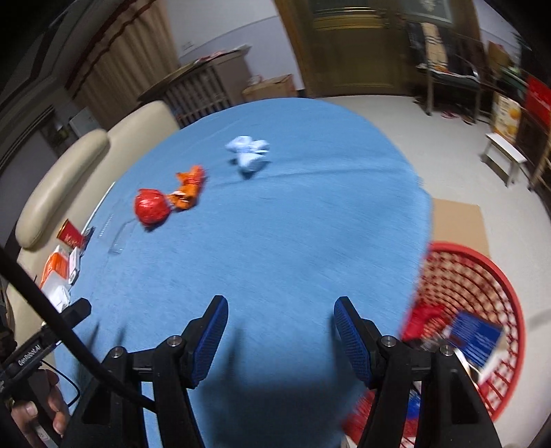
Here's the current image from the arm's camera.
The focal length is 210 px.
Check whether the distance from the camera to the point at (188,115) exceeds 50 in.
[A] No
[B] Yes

B

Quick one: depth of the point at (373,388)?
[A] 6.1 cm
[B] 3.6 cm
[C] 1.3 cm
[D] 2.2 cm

A

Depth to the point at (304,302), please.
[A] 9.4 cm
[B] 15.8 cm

B

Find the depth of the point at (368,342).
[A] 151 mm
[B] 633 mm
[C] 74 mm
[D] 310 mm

C

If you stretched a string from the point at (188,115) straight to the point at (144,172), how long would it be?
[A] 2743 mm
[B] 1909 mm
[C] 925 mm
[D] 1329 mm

B

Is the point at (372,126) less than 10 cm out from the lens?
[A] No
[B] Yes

A

